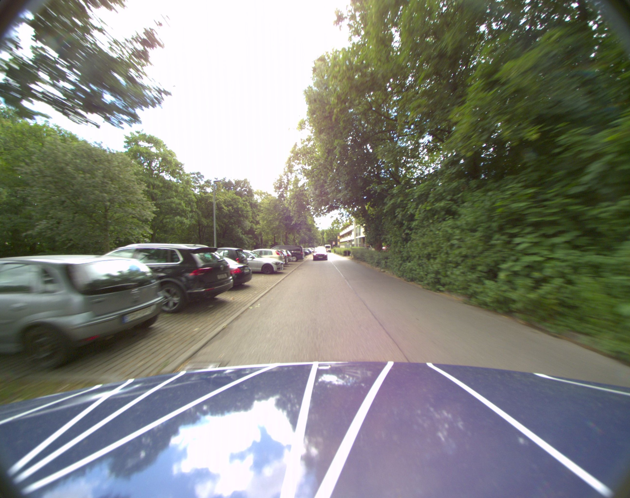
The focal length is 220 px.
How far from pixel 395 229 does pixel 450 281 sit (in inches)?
160

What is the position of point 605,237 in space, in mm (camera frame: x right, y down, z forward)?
(4232, -210, 3242)

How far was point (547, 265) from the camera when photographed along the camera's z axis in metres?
3.66

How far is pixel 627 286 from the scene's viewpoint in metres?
3.01

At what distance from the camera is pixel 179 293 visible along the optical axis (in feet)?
16.6

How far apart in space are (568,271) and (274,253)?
14.4 metres

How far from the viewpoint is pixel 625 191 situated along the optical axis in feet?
11.0

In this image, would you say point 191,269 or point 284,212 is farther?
point 284,212

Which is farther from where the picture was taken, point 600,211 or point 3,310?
point 600,211

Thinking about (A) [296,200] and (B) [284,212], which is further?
(B) [284,212]

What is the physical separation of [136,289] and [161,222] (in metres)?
29.6

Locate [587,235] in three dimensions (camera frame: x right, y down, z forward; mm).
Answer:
(4561, -266, 3726)

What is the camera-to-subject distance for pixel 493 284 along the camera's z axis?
203 inches

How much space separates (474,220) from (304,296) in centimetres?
535

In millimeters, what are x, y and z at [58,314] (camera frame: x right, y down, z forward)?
(-3195, 780, 2747)

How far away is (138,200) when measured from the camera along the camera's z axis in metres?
14.3

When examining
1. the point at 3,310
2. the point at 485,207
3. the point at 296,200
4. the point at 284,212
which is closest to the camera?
the point at 3,310

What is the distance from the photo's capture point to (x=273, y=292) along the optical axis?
863 cm

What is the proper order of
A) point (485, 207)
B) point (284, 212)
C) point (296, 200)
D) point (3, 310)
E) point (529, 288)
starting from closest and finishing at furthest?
point (3, 310), point (529, 288), point (485, 207), point (296, 200), point (284, 212)

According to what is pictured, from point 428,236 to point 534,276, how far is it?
3771 millimetres

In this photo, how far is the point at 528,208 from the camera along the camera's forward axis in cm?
417

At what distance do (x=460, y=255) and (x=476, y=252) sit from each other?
1.31 feet

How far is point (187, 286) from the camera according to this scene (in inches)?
202
